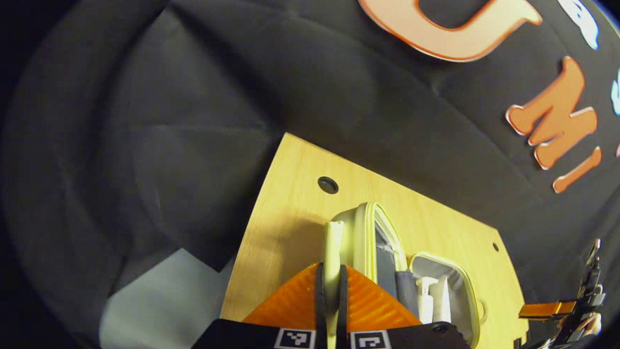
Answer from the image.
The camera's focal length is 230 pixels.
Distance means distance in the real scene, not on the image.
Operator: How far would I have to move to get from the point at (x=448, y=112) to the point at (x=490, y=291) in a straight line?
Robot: 72.1 cm.
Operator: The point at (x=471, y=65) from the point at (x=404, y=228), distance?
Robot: 50.4 cm.
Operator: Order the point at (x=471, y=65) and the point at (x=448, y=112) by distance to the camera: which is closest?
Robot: The point at (x=471, y=65).
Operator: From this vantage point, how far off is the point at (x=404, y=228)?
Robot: 56.1 cm.
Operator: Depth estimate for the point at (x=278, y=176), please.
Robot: 51.4 cm.
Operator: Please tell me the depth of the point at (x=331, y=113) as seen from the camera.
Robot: 55.0 cm.
